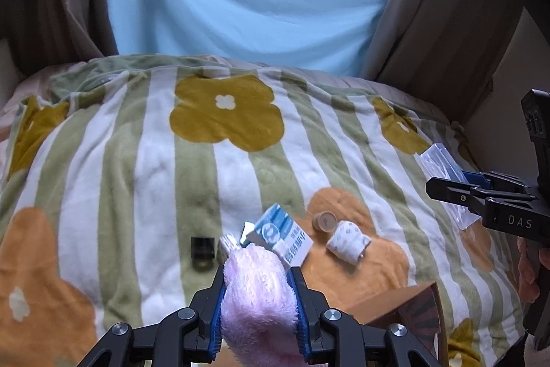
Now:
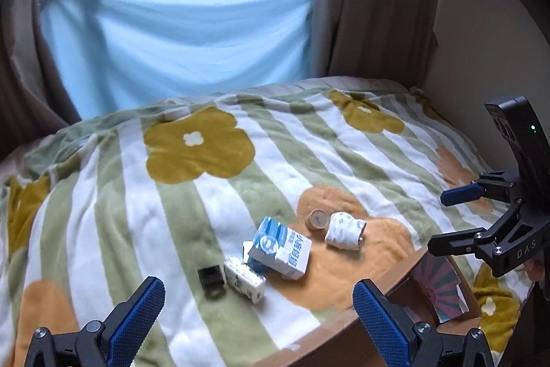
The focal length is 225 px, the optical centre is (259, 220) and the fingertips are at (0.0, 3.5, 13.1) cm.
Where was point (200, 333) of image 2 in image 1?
[176, 300]
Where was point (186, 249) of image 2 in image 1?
[186, 213]
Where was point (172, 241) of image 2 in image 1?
[175, 201]
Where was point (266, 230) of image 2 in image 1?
[272, 218]
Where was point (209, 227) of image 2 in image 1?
[216, 197]
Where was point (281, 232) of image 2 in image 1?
[286, 224]
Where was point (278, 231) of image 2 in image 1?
[283, 222]
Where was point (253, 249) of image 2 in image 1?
[253, 233]
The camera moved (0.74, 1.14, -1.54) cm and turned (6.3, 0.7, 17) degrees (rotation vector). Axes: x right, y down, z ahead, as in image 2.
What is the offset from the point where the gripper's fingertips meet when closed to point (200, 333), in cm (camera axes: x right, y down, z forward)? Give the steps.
Match in image 1: (176, 300)
Lens distortion: too large to triangulate
Depth ≈ 28.5 cm
Right of the camera ≈ -8.4 cm
Down from the camera ≈ 16.1 cm
Offset = (right, down, depth) - fingertips = (-8.4, 16.1, 28.5) - (0.0, 3.5, 13.1) = (-8.4, 12.6, 15.4) cm
If I closed now, would that point be between the fingertips? no
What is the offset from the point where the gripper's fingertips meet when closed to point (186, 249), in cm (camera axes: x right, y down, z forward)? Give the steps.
Match in image 1: (186, 213)
Lens distortion: too large to triangulate
Depth ≈ 35.3 cm
Right of the camera ≈ -11.8 cm
Down from the camera ≈ 4.8 cm
Offset = (right, down, depth) - fingertips = (-11.8, 4.8, 35.3) - (0.0, 3.5, 13.1) = (-11.8, 1.3, 22.2) cm
If I closed now, would that point be between the fingertips? no
